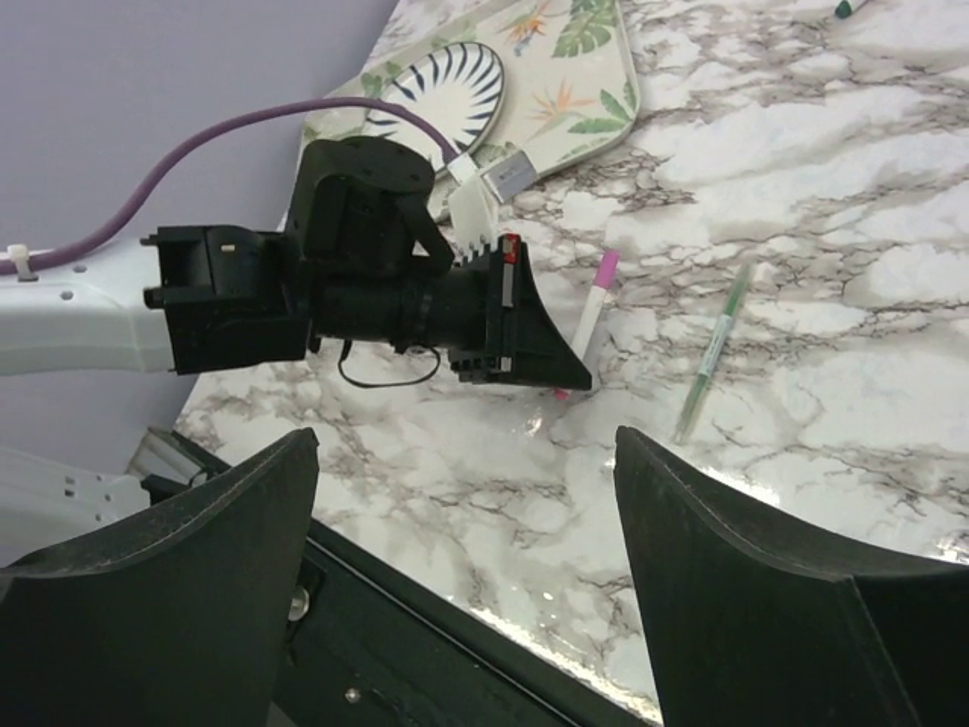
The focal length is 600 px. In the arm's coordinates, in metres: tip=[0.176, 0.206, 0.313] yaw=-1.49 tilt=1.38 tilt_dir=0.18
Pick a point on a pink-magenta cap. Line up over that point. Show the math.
Pink-magenta cap: pixel (610, 261)
Going straight down, the gripper lands at: (714, 584)
Offset right in the picture ≈ -0.029 m
Offset up in the picture ≈ 0.248 m
Picture right, in the arm's axes = (cos(yaw), sin(yaw)) = (cos(-1.49), sin(-1.49)) = (0.081, -0.997)
Picture up, in the arm's axes = (-sin(yaw), cos(yaw)) = (0.997, 0.081)
Move = offset right * picture right + offset up * picture up = -0.029 * (0.081, -0.997) + 0.248 * (0.997, 0.081) = (0.245, 0.049) m
New position = tip + move = (0.176, 0.206) + (0.245, 0.049) = (0.421, 0.255) m
Length of the move = sqrt(0.245^2 + 0.049^2) = 0.250 m
Lined up before moving (within 0.02 m)? 0.250 >= 0.02, so no
